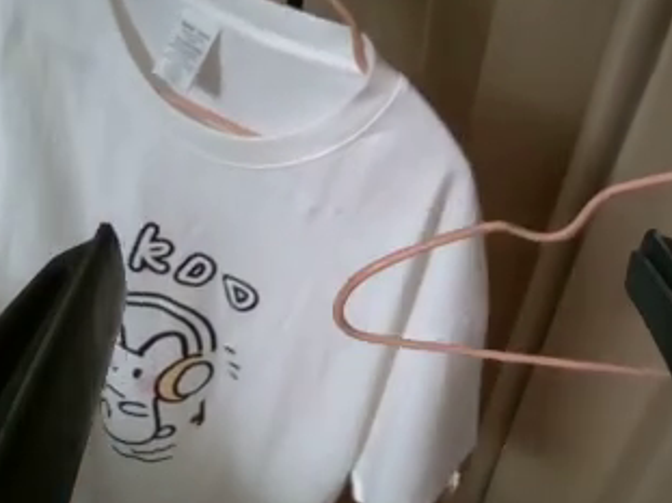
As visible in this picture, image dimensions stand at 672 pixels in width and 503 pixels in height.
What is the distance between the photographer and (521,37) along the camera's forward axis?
2.447 ft

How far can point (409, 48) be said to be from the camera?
0.925 metres

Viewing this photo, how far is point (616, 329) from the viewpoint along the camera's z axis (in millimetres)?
781

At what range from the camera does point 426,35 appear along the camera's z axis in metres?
0.873

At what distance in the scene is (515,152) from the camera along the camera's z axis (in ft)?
2.691

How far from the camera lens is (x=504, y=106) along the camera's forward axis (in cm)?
80.8
